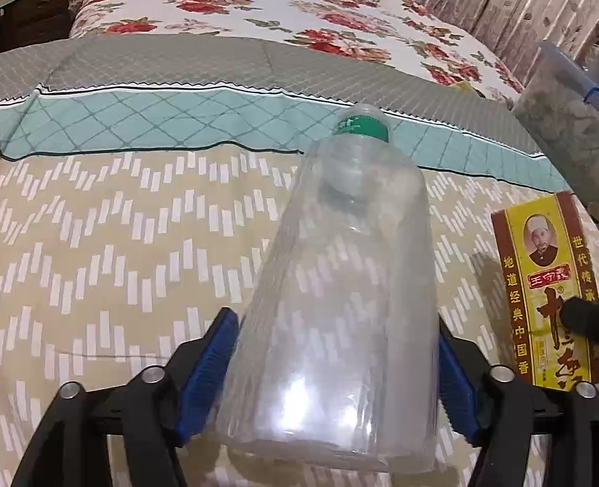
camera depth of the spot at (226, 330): 0.090 m
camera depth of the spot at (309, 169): 0.122 m
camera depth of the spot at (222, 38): 0.318 m
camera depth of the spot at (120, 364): 0.107 m
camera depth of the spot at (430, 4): 1.138 m
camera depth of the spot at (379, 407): 0.064 m
